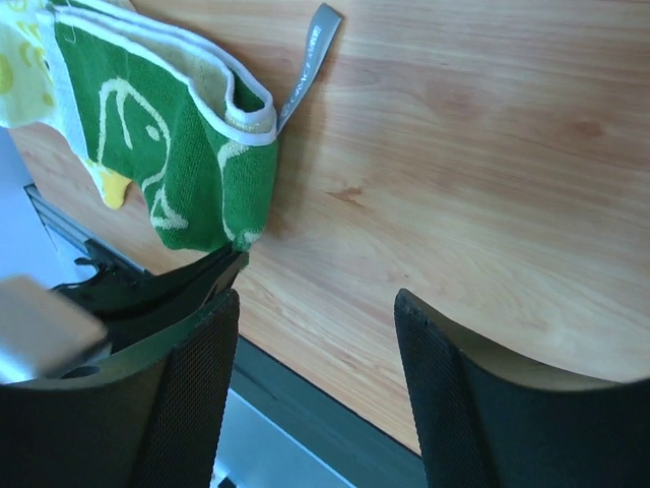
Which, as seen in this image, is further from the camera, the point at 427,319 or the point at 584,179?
the point at 584,179

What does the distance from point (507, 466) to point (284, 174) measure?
193mm

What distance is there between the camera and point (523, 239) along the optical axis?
0.161m

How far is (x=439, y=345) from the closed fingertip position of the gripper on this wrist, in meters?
0.060

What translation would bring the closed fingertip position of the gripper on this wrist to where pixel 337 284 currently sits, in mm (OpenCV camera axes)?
(12, 7, 106)

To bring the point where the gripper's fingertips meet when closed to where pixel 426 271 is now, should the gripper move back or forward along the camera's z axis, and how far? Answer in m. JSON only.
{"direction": "forward", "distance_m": 0.054}

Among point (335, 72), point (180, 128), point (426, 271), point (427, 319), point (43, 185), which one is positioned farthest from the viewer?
point (43, 185)

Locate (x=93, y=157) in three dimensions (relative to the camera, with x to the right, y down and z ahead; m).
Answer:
(-0.187, -0.070, 0.321)

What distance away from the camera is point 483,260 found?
17.8 cm

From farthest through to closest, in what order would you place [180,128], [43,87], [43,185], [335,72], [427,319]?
[43,185]
[43,87]
[180,128]
[335,72]
[427,319]

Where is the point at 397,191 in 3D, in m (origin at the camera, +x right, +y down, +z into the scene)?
(0.037, -0.024, 0.189)

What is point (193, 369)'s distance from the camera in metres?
0.095

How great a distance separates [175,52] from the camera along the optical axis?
8.30 inches

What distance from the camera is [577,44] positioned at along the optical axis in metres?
0.119

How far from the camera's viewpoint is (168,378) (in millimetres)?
80

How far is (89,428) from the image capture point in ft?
0.179

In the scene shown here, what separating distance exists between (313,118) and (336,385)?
0.220 m

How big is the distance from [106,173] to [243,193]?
230 millimetres

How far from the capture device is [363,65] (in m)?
0.168

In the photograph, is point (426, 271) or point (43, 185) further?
point (43, 185)

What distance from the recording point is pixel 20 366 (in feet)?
0.317

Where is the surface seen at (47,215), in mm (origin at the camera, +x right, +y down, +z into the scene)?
(-461, -46, 656)

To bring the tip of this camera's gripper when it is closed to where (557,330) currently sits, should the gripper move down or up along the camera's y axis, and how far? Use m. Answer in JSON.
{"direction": "down", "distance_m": 0.019}

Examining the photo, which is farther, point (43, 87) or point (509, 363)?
point (43, 87)

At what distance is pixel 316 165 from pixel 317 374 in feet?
0.644

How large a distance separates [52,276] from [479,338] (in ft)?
2.822

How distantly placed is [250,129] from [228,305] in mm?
100
